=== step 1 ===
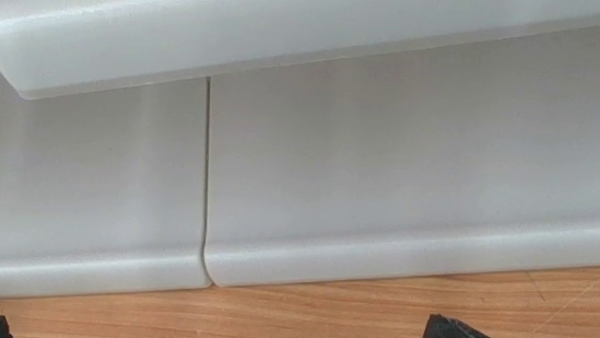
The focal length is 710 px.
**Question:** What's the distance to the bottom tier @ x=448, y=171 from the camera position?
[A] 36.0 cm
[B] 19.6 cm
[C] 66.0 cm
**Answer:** [A]

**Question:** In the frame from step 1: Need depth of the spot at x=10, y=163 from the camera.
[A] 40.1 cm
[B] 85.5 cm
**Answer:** [A]

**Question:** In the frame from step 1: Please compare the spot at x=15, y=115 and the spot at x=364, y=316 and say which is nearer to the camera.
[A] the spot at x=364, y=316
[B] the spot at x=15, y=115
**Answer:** [A]

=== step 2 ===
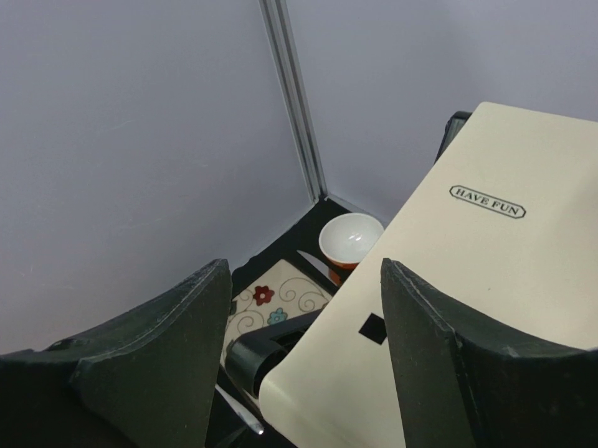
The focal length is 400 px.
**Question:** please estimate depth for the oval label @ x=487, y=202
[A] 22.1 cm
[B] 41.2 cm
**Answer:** [A]

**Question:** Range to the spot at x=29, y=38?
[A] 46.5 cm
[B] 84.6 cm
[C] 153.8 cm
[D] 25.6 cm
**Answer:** [A]

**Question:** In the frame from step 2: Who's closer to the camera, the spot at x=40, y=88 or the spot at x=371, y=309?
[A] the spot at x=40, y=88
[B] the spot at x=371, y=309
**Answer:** [B]

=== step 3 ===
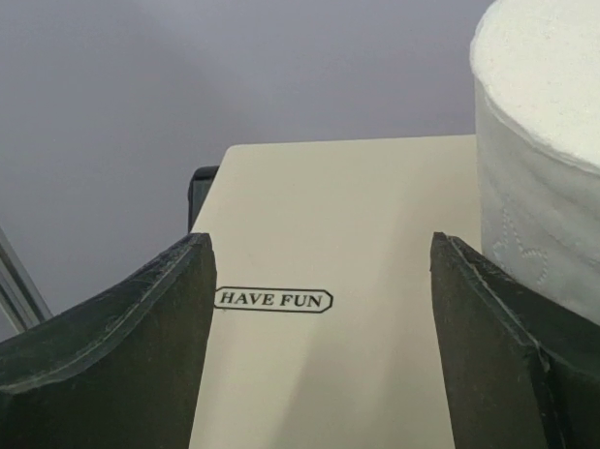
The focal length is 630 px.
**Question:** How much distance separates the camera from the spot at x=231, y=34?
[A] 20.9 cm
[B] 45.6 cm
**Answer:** [B]

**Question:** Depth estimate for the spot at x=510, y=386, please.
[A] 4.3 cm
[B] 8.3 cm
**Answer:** [B]

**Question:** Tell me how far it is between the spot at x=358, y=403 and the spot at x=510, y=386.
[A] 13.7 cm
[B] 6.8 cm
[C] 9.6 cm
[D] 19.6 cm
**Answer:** [C]

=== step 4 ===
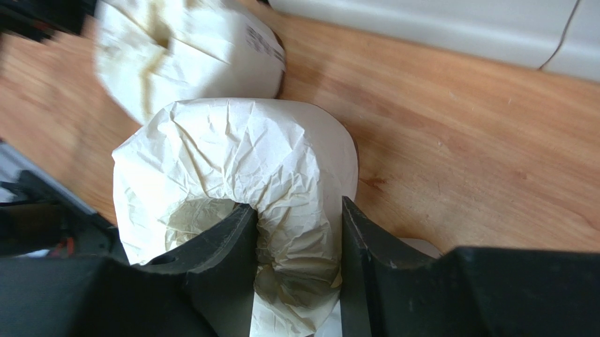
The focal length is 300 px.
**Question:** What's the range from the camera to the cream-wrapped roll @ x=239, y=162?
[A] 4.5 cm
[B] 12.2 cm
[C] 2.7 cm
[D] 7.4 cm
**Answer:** [B]

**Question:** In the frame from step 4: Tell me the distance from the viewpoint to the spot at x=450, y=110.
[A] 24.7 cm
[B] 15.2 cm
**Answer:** [A]

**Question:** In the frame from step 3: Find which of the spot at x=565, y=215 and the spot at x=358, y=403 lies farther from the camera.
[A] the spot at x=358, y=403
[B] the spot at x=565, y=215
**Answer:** [A]

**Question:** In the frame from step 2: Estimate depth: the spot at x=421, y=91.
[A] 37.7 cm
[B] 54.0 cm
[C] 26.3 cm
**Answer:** [B]

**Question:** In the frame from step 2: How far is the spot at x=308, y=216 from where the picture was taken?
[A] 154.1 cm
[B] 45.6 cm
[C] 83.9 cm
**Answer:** [C]

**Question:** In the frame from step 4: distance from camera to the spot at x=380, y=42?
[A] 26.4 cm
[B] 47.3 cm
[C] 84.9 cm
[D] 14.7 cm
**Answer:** [A]

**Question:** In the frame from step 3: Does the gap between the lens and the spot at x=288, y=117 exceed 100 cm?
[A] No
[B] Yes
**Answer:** [A]

